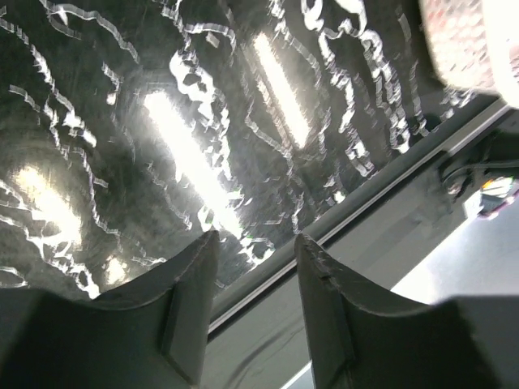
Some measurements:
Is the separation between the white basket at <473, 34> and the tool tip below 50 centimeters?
yep

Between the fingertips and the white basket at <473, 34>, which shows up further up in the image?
the white basket at <473, 34>

